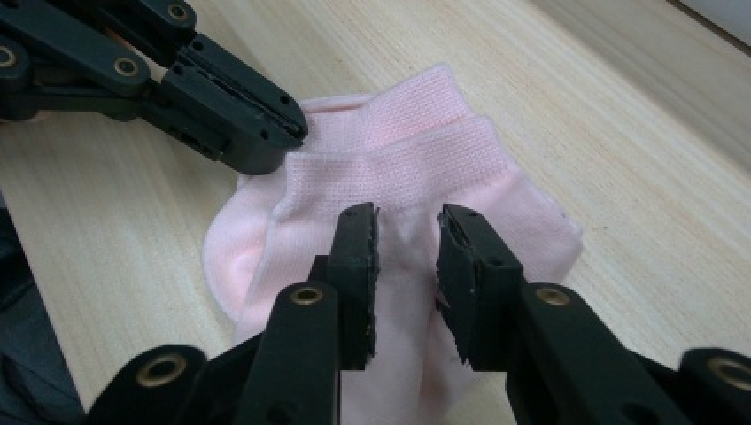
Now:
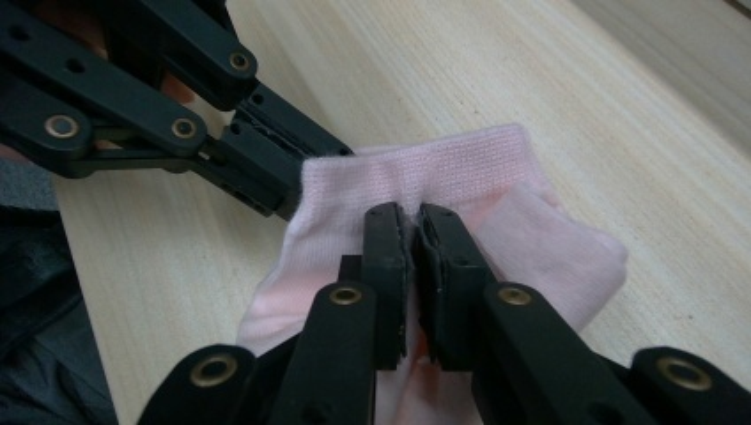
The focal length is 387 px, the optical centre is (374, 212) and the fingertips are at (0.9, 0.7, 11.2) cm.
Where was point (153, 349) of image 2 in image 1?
[114, 323]
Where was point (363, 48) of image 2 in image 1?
[304, 17]
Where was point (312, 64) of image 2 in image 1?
[254, 31]
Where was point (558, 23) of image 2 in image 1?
out of view
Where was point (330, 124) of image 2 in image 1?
[271, 77]
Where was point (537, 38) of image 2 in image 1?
[462, 2]
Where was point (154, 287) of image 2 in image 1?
[107, 250]
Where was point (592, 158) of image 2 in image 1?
[515, 101]
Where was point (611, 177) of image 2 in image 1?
[533, 116]
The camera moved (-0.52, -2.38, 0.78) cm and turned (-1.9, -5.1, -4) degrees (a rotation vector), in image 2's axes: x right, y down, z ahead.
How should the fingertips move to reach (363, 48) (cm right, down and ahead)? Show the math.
Same point in image 1: (304, 17)
Lens distortion: small
Without the rotation = (304, 17) rotated by (1.9, 5.1, 4) degrees = (352, 0)
Parallax in y = 0 - 48 = -48 px
Pixels from centre = 0 - 212 = -212 px
Depth = (focal length * move down - pixels from centre * move ahead) / parallax = (387 * (-2.38) - (-212) * 0.78) / (-48) = (-921.06 - (-165.36)) / (-48) = -755.7 / (-48) = 15.7 cm
Right of the camera = (x - centre x) * depth / focal length = (363 - 374) * 15.7 / 387 = -0.4 cm
Down from the camera = (y - centre y) * depth / focal length = (48 - 212) * 15.7 / 387 = -6.7 cm
Offset = (right, down, depth) - fingertips = (-0.4, -6.7, 15.7) - (0.9, 0.7, 11.2) = (-1.3, -7.4, 4.5) cm
Between the fingers? no
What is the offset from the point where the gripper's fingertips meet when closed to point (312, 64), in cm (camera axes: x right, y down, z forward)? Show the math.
Same point in image 1: (254, 31)
Lens distortion: small
Without the rotation = (254, 31) rotated by (1.9, 5.1, 4) degrees = (302, 13)
Parallax in y = 13 - 64 = -51 px
Pixels from centre = 13 - 212 = -199 px
Depth = (focal length * move down - pixels from centre * move ahead) / parallax = (387 * (-2.38) - (-199) * 0.78) / (-51) = (-921.06 - (-155.22)) / (-51) = -765.84 / (-51) = 15.0 cm
Right of the camera = (x - centre x) * depth / focal length = (312 - 374) * 15.0 / 387 = -2.4 cm
Down from the camera = (y - centre y) * depth / focal length = (64 - 212) * 15.0 / 387 = -5.7 cm
Offset = (right, down, depth) - fingertips = (-2.4, -5.7, 15.0) - (0.9, 0.7, 11.2) = (-3.3, -6.4, 3.8) cm
Between the fingers? no
